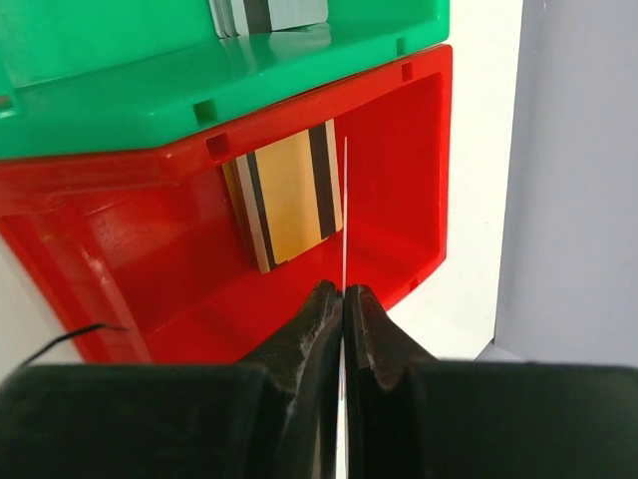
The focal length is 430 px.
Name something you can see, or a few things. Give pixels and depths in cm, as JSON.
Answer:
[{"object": "thin card", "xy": [345, 200], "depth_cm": 26.0}, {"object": "gold card", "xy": [289, 195], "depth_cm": 23.6}]

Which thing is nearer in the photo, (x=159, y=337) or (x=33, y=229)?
(x=33, y=229)

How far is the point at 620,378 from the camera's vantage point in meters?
0.032

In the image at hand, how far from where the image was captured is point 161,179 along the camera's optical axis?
0.393 ft

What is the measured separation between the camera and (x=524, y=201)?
1.602 feet

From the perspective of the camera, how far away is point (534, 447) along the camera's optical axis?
0.095 feet

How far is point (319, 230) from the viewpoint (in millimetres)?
260

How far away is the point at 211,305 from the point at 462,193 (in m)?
0.266

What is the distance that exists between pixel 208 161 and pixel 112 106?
0.028 m

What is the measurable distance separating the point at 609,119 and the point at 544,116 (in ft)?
0.202

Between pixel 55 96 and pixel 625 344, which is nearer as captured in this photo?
pixel 55 96

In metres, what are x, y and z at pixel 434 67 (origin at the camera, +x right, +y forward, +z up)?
(0.050, 0.182, 0.074)

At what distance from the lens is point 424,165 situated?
21.7 centimetres

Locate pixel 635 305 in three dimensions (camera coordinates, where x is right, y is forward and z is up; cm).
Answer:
(34.4, 44.0, -7.2)

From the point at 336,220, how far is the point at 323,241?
1.6cm

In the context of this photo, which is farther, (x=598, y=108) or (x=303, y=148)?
(x=598, y=108)

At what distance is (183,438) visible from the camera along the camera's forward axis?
1.22 inches

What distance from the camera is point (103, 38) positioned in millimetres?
166
